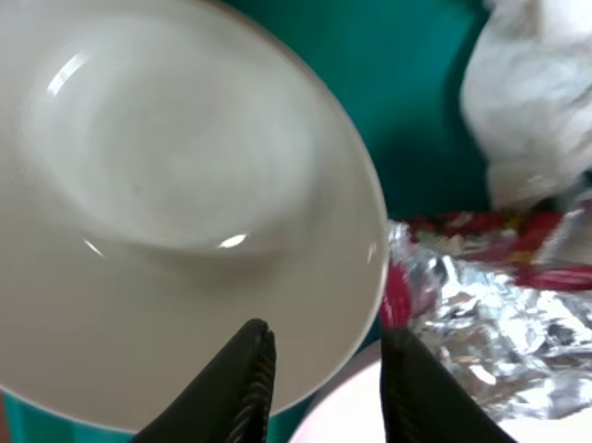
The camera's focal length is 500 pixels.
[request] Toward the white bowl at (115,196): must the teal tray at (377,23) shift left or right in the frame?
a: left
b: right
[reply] a
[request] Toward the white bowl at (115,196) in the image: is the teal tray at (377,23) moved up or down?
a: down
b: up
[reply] a
